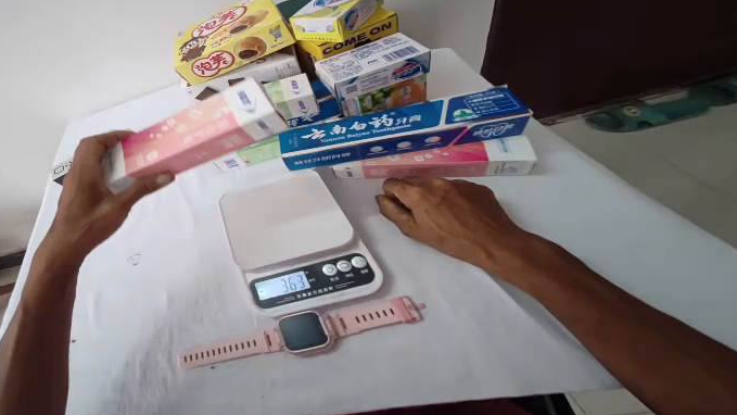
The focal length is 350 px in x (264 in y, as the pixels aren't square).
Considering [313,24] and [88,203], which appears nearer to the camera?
[88,203]

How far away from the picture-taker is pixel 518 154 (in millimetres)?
417

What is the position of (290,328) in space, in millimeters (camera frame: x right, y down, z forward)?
(-73, 147, 350)

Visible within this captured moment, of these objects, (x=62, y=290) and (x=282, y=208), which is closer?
(x=62, y=290)

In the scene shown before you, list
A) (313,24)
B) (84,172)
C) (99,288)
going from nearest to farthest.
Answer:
(84,172)
(313,24)
(99,288)

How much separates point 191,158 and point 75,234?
0.126m

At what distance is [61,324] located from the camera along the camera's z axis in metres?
0.244

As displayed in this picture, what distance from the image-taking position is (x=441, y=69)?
551 mm

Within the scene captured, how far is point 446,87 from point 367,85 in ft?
0.696

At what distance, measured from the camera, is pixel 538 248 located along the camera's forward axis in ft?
1.147

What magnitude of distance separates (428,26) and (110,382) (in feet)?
3.103

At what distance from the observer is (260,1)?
0.373 m

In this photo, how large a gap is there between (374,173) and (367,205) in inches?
1.99

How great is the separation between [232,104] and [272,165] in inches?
8.29

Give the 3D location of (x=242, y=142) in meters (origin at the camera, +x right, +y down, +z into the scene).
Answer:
(-0.101, -0.071, 0.280)

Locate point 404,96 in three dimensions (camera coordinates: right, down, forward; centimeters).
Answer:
(4.3, -16.6, 42.2)

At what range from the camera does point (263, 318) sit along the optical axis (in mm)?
359

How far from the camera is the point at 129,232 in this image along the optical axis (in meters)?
0.431

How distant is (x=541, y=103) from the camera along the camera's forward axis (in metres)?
1.258

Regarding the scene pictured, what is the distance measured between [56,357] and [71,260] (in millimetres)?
106

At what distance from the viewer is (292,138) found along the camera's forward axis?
387 millimetres

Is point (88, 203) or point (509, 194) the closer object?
point (88, 203)

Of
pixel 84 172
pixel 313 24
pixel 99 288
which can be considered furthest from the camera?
pixel 99 288
